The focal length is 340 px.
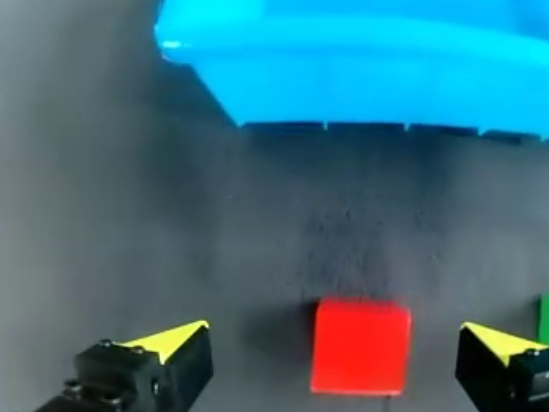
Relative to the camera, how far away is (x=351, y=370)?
0.321 feet

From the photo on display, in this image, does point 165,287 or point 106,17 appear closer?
point 165,287

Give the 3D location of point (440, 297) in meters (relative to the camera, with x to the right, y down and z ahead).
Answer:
(0.065, 0.037, 0.121)

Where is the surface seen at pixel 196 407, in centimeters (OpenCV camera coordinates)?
(-3.8, 8.9, 13.1)

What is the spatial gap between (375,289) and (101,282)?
127mm

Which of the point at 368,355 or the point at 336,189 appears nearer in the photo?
the point at 368,355

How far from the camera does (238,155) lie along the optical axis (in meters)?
0.148

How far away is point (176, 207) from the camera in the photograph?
0.149 m

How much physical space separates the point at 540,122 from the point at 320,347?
12.2 cm

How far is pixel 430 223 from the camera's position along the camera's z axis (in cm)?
12.7

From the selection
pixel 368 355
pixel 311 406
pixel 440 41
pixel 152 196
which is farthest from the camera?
pixel 152 196

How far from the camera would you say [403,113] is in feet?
0.399

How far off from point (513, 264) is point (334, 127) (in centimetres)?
9.8

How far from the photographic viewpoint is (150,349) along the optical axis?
0.088 meters

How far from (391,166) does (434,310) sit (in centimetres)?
6.1

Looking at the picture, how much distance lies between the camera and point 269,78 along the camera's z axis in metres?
0.104

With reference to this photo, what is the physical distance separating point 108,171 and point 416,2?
0.579ft

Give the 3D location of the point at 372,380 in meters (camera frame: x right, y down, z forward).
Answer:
(0.029, 0.056, 0.096)

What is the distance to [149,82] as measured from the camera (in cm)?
16.5

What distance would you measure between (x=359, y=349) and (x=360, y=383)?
0.012 meters

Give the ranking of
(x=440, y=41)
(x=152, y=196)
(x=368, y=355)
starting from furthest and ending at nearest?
1. (x=152, y=196)
2. (x=368, y=355)
3. (x=440, y=41)

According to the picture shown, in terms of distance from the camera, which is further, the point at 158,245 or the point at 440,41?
the point at 158,245

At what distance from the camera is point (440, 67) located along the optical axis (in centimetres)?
8.3
